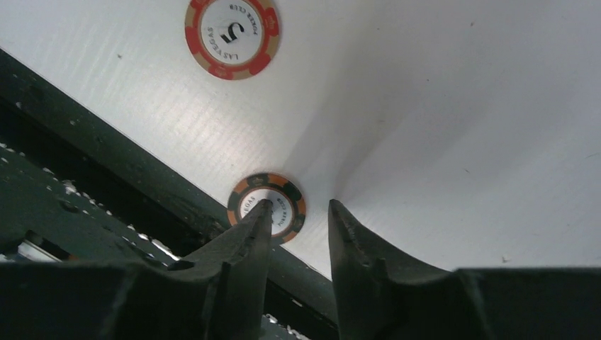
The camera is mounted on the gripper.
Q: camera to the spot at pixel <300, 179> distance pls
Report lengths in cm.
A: The depth is 15.1 cm.
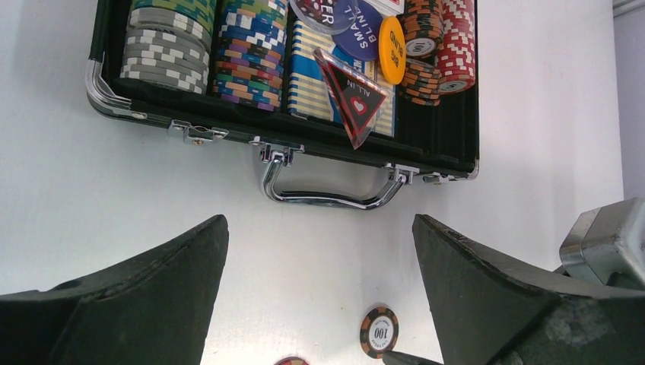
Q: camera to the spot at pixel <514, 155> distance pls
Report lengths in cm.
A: The depth is 40.8 cm.
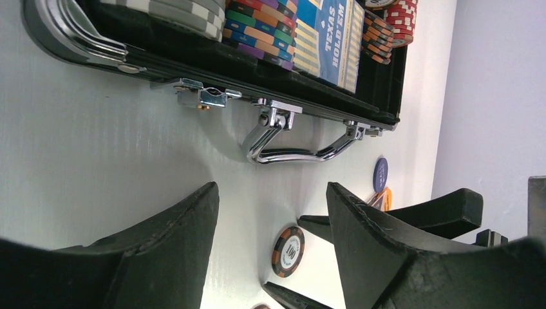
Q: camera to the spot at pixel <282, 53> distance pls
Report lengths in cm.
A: The depth is 11.5 cm.
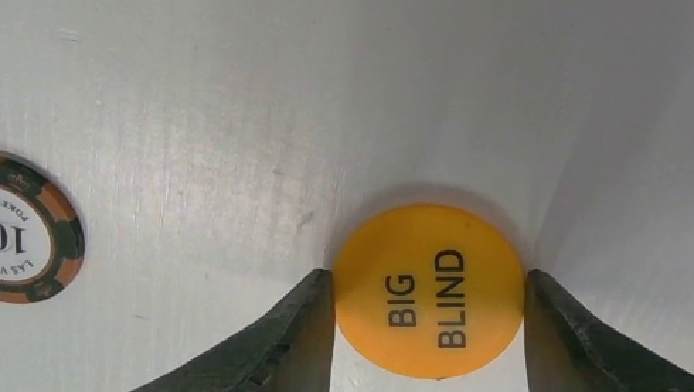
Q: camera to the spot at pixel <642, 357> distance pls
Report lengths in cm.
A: The depth is 8.6 cm.
